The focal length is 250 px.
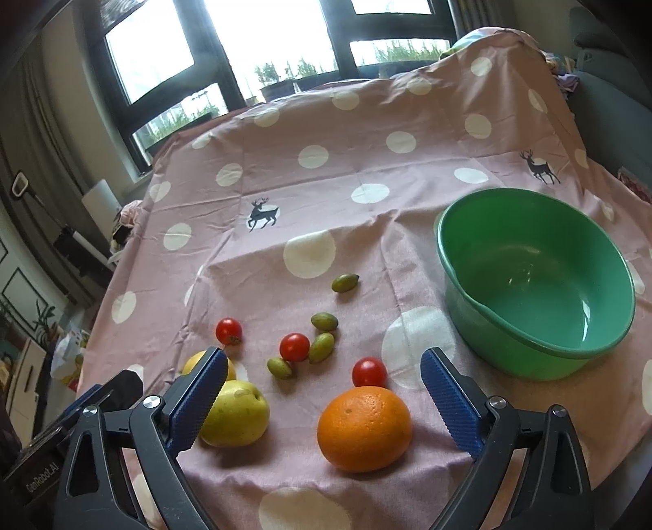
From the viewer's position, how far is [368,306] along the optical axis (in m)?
0.250

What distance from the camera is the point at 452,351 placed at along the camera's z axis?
16.3cm

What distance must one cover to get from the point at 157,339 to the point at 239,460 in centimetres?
23.7

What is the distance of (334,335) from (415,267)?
103mm

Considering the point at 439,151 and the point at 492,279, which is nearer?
the point at 492,279

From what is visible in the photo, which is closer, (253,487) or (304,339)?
(253,487)

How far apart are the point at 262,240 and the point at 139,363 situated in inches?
10.79

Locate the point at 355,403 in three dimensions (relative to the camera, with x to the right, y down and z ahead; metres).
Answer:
(0.020, 0.079, 0.146)

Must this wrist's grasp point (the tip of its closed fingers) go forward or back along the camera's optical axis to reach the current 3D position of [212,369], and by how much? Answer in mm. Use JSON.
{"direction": "back", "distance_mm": 34}

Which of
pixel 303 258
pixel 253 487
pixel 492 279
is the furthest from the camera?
pixel 303 258

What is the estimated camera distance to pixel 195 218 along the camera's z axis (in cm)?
48.1

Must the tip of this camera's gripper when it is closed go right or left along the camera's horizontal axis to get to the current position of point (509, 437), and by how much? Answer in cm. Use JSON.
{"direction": "right", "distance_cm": 5.1}

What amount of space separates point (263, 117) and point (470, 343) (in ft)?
2.115

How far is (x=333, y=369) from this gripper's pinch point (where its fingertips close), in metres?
0.099

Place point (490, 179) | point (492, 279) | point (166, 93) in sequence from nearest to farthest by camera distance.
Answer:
point (492, 279)
point (490, 179)
point (166, 93)

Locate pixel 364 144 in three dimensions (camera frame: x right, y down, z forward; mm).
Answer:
(89, -296, 495)

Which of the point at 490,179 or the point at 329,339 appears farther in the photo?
the point at 490,179

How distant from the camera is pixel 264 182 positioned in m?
0.505

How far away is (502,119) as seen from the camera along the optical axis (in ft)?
1.243

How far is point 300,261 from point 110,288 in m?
0.404

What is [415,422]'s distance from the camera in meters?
0.148

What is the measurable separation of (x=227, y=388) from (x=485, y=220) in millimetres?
298

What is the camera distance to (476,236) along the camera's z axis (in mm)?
237

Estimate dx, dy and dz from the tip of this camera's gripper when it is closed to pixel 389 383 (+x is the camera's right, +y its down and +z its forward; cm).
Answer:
(5.1, 4.7, 5.6)

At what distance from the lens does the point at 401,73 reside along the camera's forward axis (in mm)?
499

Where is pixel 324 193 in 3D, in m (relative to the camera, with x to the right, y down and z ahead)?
(0.001, -0.160, 0.452)

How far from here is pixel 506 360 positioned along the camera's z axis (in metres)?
0.131
